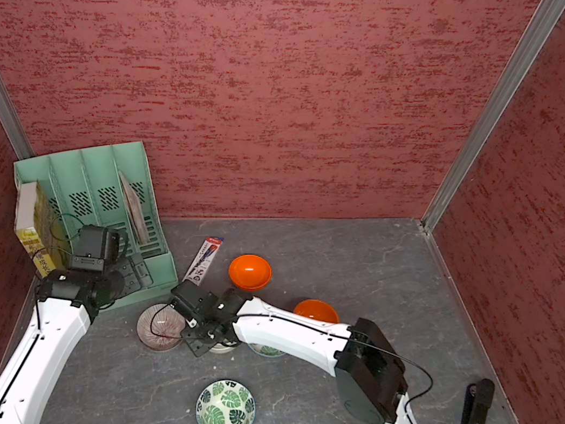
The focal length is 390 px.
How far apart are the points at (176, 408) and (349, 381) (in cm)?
48.5
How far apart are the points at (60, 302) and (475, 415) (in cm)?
85.7
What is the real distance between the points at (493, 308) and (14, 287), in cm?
123.8
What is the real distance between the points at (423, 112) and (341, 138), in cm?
20.4
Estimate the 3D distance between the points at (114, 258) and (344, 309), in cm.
65.3
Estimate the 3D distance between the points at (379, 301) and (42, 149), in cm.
101.1
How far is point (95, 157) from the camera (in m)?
1.04
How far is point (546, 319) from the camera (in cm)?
81.6
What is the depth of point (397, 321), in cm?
100.9
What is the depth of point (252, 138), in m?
1.04
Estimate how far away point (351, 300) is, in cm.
105.0
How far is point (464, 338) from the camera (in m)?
0.98
